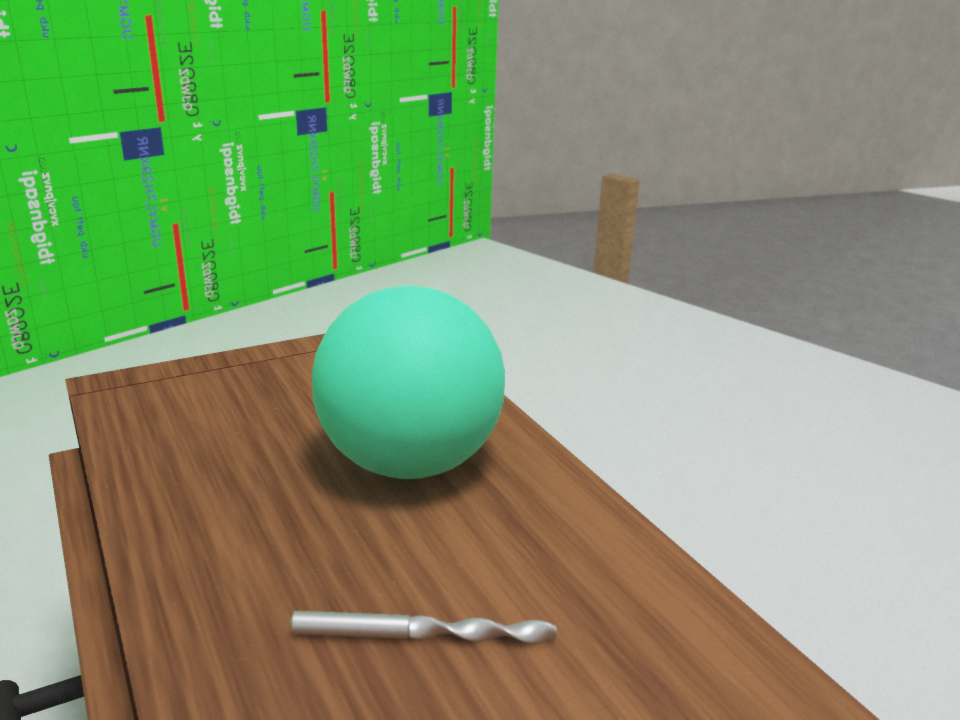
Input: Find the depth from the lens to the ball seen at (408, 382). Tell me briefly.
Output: About 26.1 cm from the camera.
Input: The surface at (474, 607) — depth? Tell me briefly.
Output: Roughly 24.3 cm from the viewpoint.
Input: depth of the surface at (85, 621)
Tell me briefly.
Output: Looks like 25.9 cm.
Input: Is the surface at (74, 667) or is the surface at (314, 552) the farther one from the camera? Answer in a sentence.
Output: That's the surface at (74, 667).
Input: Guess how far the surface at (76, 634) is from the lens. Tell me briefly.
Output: Close to 25.5 cm.
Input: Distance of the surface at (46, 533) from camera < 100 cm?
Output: yes
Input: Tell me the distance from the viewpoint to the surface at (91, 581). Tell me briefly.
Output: Roughly 27.5 cm.
